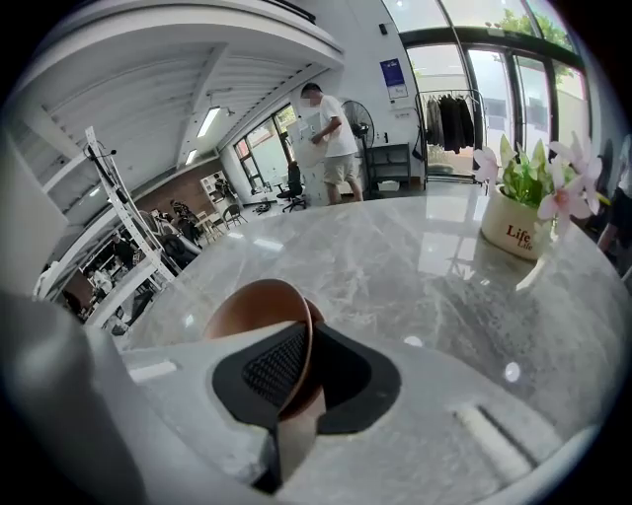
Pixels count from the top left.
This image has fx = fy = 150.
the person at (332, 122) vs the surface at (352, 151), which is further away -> The surface at (352, 151) is deeper.
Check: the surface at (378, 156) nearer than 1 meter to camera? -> no
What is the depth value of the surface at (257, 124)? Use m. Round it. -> 3.65 meters.
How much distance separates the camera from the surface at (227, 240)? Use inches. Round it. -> About 20 inches from the camera.
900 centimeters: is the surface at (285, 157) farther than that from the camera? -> no
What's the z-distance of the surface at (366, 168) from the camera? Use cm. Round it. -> 202 centimeters.
